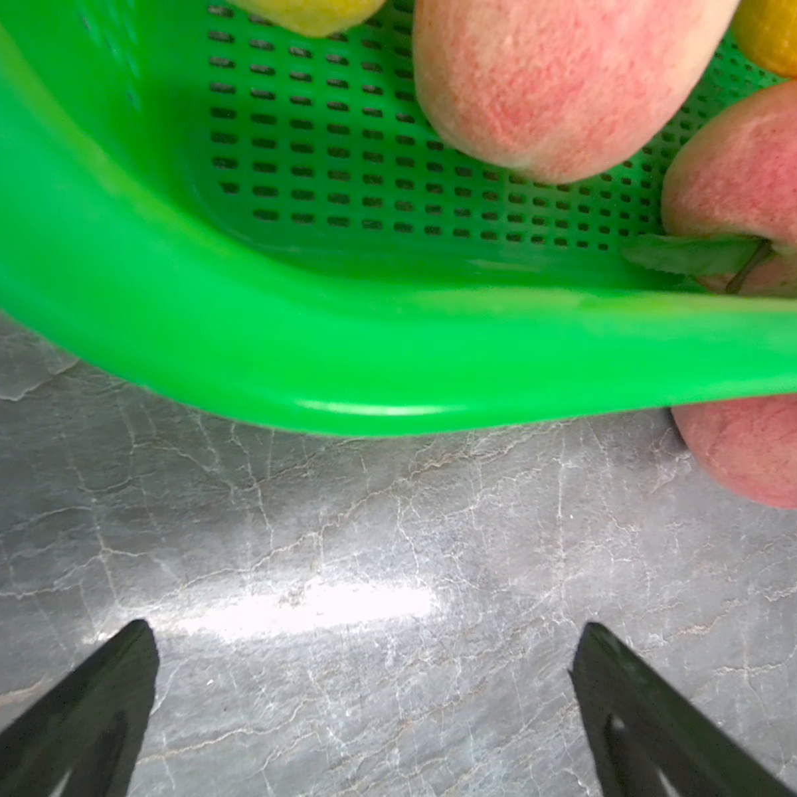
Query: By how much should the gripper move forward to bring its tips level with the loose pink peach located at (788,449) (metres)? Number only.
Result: 0.073
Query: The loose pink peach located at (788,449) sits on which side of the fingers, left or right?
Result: right
